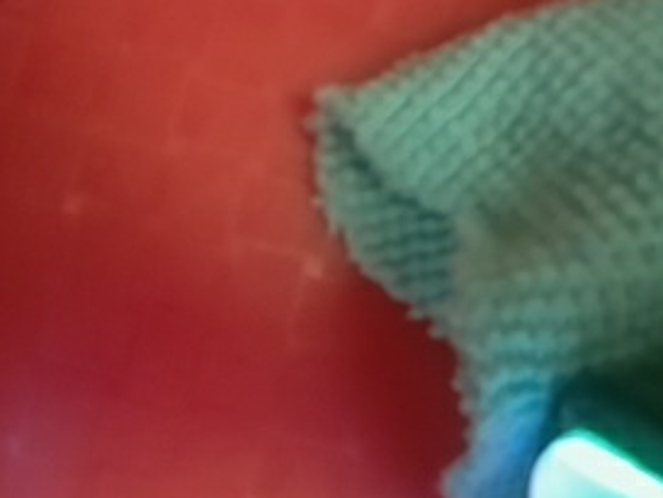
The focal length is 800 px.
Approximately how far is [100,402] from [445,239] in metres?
0.036

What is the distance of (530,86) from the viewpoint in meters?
0.072

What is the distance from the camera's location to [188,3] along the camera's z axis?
7.9 centimetres

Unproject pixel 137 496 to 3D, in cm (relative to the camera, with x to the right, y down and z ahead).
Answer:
(-1.9, 2.4, 7.6)

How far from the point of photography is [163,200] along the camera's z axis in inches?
3.05

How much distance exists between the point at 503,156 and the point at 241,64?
0.027 metres

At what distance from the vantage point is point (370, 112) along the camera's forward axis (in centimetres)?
7.5

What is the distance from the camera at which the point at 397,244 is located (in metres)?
0.078

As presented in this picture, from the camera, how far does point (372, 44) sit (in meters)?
0.082

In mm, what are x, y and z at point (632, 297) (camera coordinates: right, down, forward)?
(24, 4, 68)

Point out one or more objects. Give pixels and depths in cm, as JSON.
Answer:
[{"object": "soft teal-blue terry cloth", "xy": [659, 214], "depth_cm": 6.8}]

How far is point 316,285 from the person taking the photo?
0.263ft

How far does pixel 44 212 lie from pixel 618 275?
0.052 metres

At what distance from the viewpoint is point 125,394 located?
76 mm
